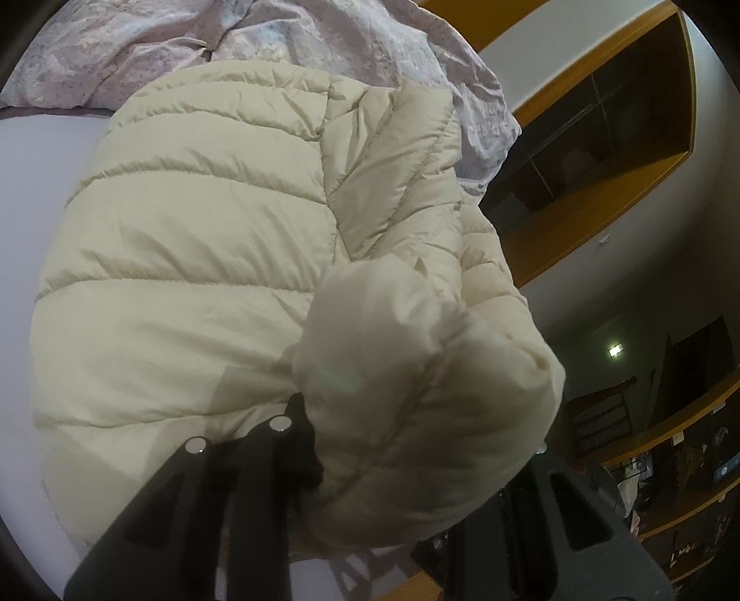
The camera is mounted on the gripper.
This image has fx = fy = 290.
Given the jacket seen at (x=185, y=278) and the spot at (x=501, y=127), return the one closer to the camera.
the jacket seen at (x=185, y=278)

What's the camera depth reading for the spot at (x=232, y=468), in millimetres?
approximately 61 millimetres

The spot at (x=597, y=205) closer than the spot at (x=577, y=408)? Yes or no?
yes

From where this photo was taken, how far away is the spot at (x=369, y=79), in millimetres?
approximately 304 millimetres

